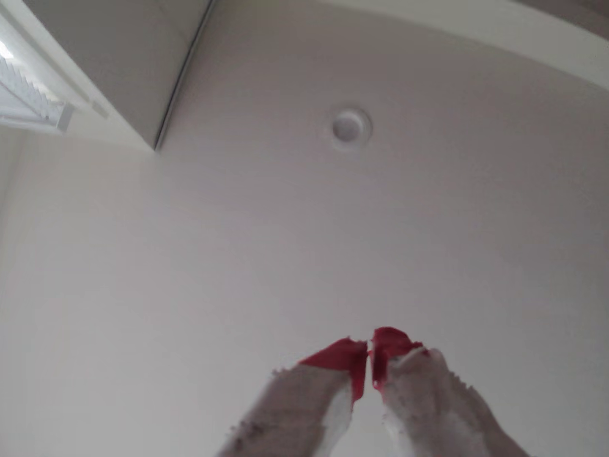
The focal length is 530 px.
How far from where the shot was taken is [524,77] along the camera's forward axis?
1.843 feet

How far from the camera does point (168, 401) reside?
527 millimetres

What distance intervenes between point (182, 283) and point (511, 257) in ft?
1.17

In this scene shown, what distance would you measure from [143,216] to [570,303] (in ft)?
1.61

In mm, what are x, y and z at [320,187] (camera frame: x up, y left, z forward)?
(44, -17, 556)

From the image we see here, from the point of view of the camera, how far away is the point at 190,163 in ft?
1.88

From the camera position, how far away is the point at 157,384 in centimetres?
53.2

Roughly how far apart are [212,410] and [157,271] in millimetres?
162

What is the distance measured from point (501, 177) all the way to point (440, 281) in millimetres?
136

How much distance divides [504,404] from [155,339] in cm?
38.6

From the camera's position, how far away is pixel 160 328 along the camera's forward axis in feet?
1.78

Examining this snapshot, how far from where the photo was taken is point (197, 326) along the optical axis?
540 millimetres

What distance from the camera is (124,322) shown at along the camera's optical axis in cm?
54.7

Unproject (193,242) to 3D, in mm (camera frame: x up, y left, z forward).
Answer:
(-15, 120, 556)

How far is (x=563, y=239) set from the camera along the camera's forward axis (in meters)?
0.53

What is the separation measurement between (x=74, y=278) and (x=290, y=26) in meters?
0.40

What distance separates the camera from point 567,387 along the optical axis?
1.624 feet

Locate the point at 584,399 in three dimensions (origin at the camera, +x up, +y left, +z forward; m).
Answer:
(-0.196, -0.319, 0.490)
